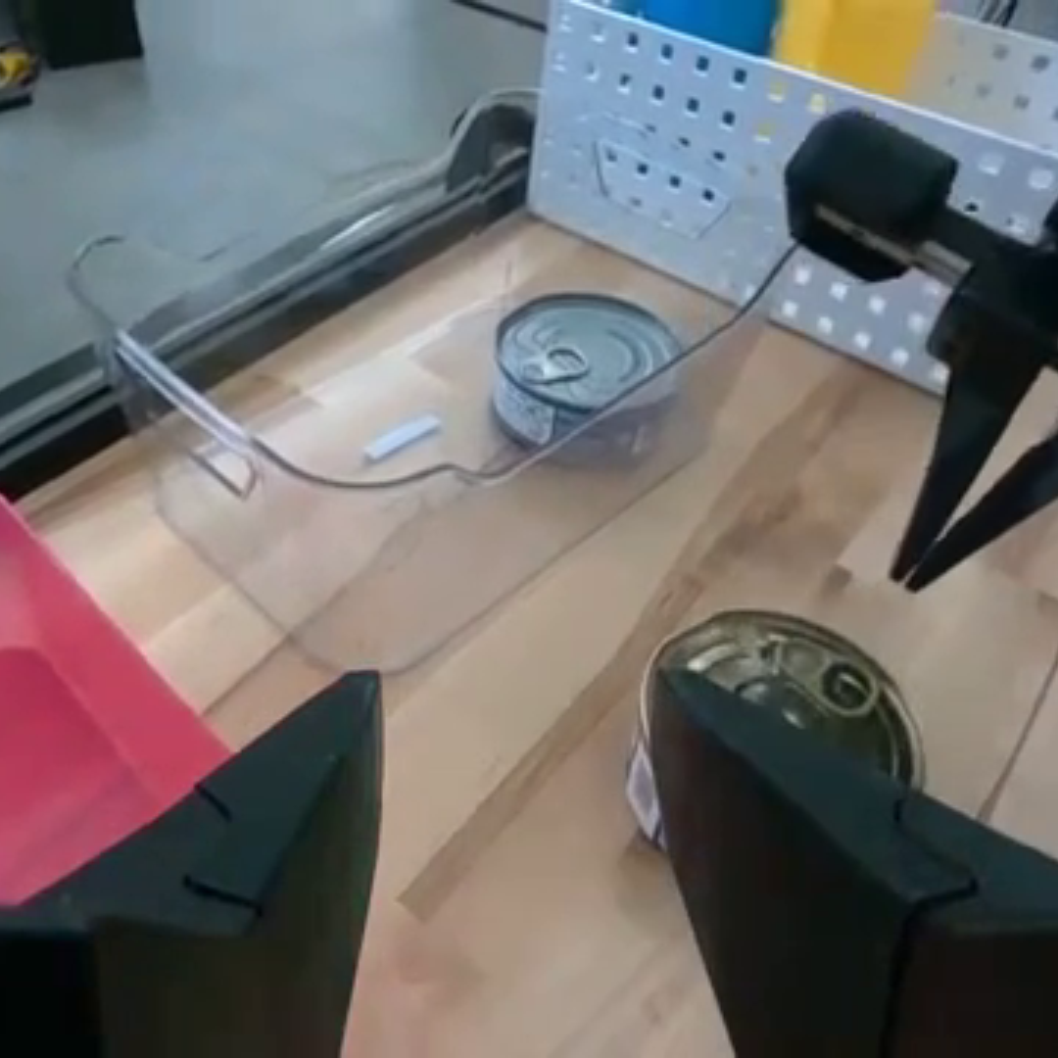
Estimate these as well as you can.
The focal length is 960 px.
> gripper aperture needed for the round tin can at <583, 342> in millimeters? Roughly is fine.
77 millimeters
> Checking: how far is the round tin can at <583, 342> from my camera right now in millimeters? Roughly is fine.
433 millimeters
